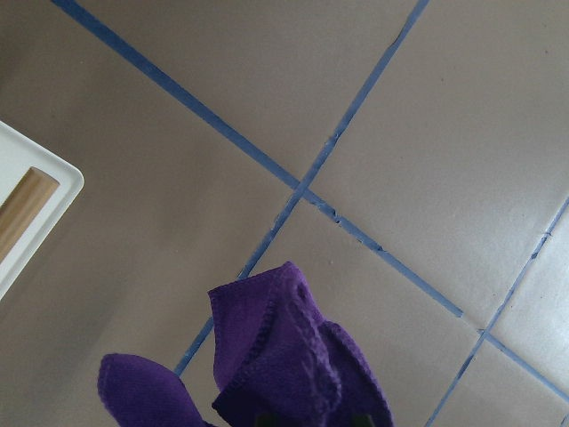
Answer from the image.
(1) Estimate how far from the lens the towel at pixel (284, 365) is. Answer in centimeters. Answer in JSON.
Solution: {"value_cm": 15}
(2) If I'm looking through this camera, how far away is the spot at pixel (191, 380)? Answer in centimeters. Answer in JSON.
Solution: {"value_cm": 39}
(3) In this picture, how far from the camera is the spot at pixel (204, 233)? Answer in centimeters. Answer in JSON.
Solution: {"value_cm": 36}
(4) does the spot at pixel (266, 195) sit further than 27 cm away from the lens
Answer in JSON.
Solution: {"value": true}
